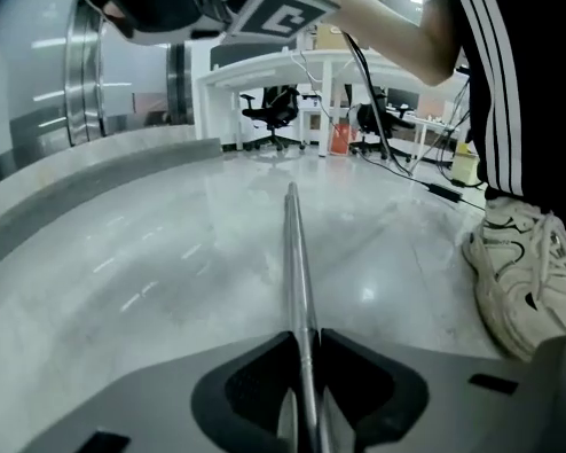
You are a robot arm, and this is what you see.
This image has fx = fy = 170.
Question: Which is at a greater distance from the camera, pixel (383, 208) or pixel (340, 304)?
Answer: pixel (383, 208)

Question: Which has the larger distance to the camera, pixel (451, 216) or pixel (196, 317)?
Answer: pixel (451, 216)

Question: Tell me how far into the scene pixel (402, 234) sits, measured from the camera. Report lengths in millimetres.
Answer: 234 mm

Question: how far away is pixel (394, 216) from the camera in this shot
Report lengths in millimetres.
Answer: 295 mm

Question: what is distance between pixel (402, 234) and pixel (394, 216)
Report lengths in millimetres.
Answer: 75 mm

